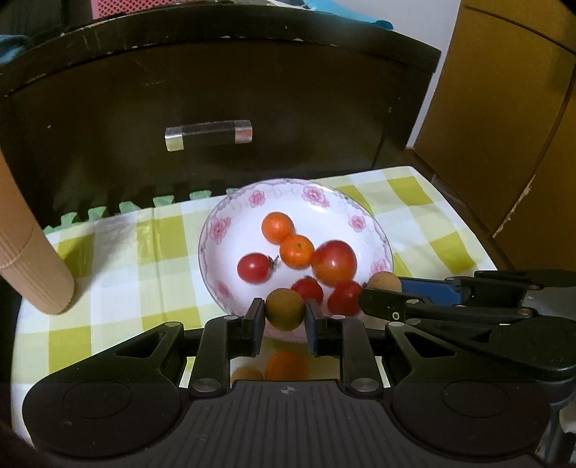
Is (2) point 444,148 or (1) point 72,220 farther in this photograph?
(2) point 444,148

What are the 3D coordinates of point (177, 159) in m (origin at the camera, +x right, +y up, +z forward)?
(-0.121, 0.093, 0.269)

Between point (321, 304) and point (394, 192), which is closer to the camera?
point (321, 304)

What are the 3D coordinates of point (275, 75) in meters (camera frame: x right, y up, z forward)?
(-0.012, 0.166, 0.229)

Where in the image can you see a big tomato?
(333,263)

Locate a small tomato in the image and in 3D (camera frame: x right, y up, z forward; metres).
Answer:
[253,267], at (-0.030, -0.020, 0.229)

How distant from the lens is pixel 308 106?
0.874 feet

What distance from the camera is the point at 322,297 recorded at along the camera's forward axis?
0.223 metres

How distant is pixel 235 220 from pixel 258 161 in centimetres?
8.4

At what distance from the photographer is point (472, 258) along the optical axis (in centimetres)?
29.6

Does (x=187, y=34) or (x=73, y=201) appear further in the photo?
(x=73, y=201)

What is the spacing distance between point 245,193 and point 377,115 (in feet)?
0.624

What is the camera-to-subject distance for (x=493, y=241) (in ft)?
1.987

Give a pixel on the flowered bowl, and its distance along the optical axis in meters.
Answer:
(230, 223), 0.265 meters

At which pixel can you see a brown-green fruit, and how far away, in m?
[285,309], 0.142 m

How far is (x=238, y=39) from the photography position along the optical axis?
189 millimetres

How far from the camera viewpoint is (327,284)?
23.2 centimetres

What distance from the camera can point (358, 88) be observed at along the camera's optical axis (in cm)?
26.0

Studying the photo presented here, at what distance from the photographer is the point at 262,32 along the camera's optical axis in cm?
18.8

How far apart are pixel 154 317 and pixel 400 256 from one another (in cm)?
26.4

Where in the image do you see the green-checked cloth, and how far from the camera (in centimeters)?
(118,259), 23.9 centimeters

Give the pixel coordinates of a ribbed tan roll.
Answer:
(34, 273)

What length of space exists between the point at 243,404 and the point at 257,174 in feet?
0.959
